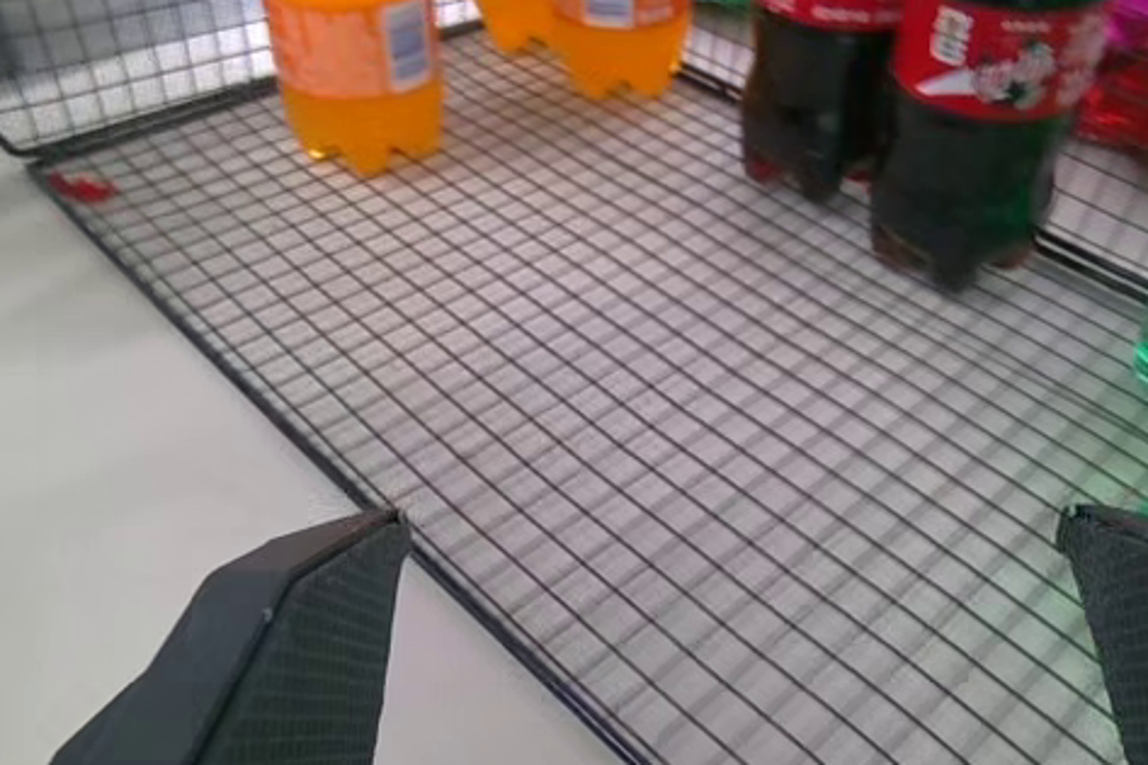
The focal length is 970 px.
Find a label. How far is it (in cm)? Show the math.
Position in the image: (374, 52)
Edges: (271, 50), (436, 44)
Span in the image = √((436 − 271)² + (50 − 44)²) = 165 px
True span ≈ 5.9 cm
Depth = focal length × true span ÷ span in the image = 970 × 5.9 ÷ 165 = 34.7 cm
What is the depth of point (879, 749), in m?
0.220
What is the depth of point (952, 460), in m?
0.286
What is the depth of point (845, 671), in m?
0.234
